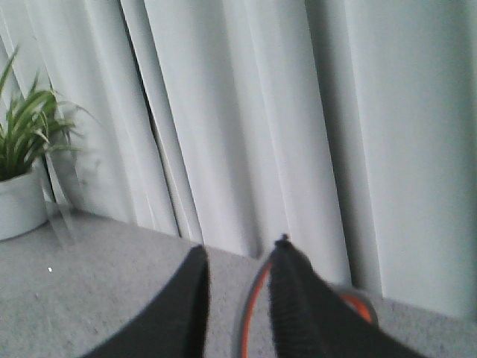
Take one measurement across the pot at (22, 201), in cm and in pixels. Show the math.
Actual span ≈ 13.1 cm
Edge pixels: (12, 178), (25, 232)
Span in pixels = √((25 - 12)² + (232 - 178)²) = 56 px
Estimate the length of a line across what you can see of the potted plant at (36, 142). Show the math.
Actual span ≈ 34.6 cm
Edge pixels: (36, 77), (36, 226)
Span in pixels = 226 - 77 = 149 px
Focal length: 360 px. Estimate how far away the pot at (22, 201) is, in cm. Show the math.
Distance from the camera = focal length × actual span / span in pixels = 360 × 13.1 / 56 = 84.2 cm
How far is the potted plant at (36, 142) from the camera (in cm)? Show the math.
Distance from the camera = focal length × actual span / span in pixels = 360 × 34.6 / 149 = 83.6 cm
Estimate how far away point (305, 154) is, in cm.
43.1
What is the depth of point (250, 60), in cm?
45.7
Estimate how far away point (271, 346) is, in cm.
37.5
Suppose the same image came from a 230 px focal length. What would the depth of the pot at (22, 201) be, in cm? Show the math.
Distance from the camera = focal length × actual span / span in pixels = 230 × 13.1 / 56 = 53.8 cm
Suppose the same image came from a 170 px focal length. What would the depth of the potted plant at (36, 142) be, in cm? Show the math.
Distance from the camera = focal length × actual span / span in pixels = 170 × 34.6 / 149 = 39.5 cm
